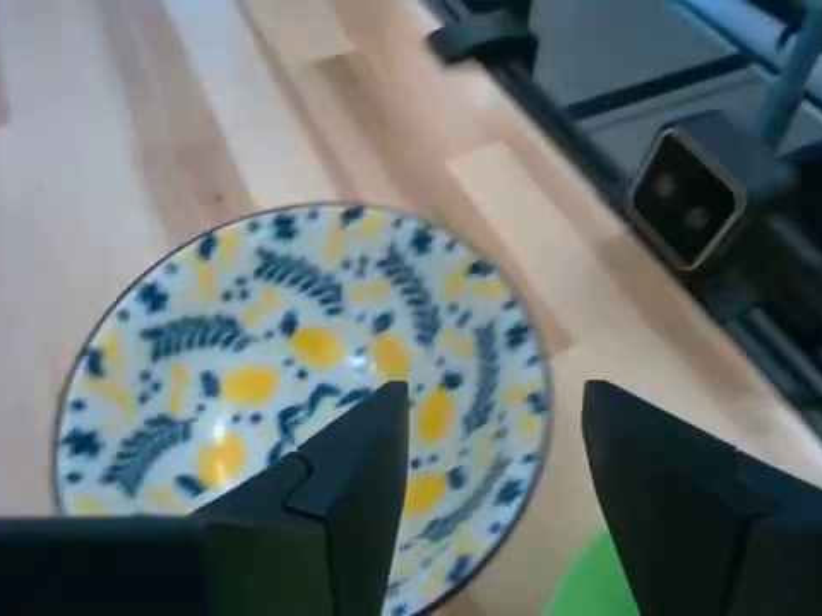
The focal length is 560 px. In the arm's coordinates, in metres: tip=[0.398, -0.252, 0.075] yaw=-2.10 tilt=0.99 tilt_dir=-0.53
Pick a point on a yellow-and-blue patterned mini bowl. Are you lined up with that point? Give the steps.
Yellow-and-blue patterned mini bowl: pixel (326, 300)
Going straight down, the gripper lands at: (493, 475)
Offset right in the picture: about -0.052 m
Offset up in the picture: about 0.066 m
Picture right, in the arm's axes = (cos(yaw), sin(yaw)) = (cos(-2.10), sin(-2.10)) = (-0.505, -0.863)
Picture up, in the arm's axes = (-sin(yaw), cos(yaw)) = (0.863, -0.505)
Move = offset right * picture right + offset up * picture up = -0.052 * (-0.505, -0.863) + 0.066 * (0.863, -0.505) = (0.083, 0.012) m
New position = tip + move = (0.398, -0.252) + (0.083, 0.012) = (0.481, -0.240) m
Distance to move = sqrt(0.083^2 + 0.012^2) = 0.084 m
Lined up (within 0.02 m)? 0.084 >= 0.02, so no
